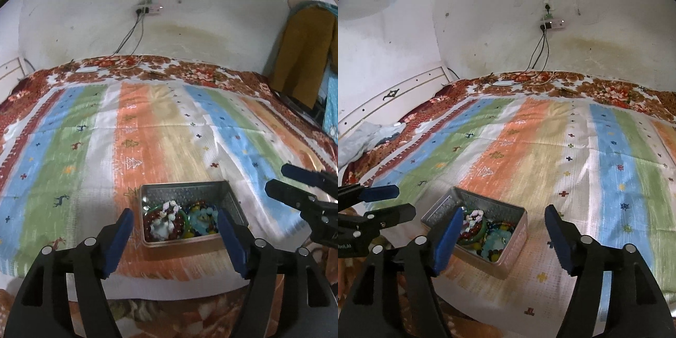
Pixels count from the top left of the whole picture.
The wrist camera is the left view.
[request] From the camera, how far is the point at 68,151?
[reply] around 332 mm
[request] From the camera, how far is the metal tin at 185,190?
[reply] around 247 mm
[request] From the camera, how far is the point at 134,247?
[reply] around 217 mm
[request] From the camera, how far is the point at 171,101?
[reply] around 588 mm
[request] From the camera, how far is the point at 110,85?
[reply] around 641 mm
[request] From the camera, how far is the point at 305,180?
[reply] around 145 mm
